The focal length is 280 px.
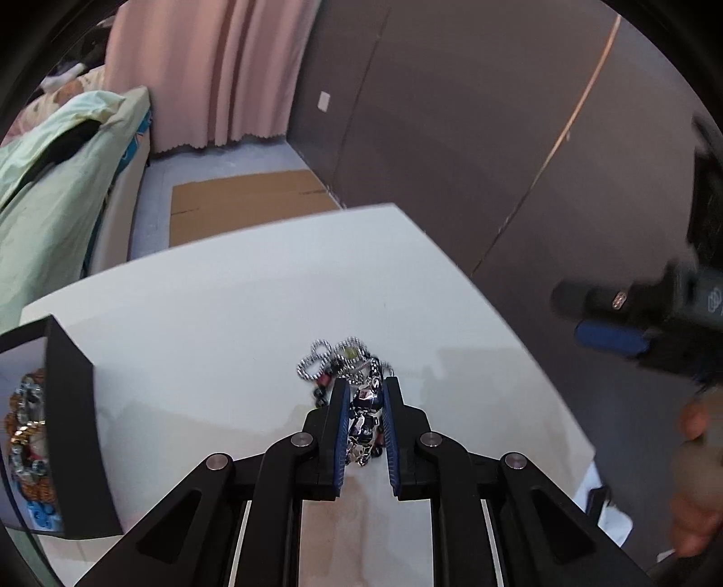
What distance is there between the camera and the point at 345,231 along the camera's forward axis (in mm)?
267

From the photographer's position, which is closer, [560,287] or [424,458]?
[424,458]

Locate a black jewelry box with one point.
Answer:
(72, 434)

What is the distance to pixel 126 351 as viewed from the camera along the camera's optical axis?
0.450 feet

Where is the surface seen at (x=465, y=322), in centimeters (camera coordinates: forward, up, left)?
(23.5, -0.8, -9.0)

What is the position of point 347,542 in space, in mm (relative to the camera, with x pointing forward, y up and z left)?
(115, -125, 9)

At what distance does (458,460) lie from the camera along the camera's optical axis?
0.07 metres

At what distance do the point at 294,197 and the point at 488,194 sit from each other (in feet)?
2.59

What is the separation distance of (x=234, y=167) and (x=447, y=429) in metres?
1.41

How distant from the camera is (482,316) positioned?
9.61 inches

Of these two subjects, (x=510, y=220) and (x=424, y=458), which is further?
(x=510, y=220)

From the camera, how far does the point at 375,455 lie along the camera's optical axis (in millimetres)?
151

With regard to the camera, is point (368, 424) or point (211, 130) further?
point (211, 130)

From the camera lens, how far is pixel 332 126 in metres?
0.98

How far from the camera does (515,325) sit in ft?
1.88

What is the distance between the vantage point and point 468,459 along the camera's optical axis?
65 millimetres

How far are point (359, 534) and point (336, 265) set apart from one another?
0.20 metres

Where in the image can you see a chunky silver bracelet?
[365, 422]

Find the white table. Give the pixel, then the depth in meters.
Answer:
(217,316), 0.177 meters

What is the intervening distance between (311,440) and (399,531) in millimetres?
109
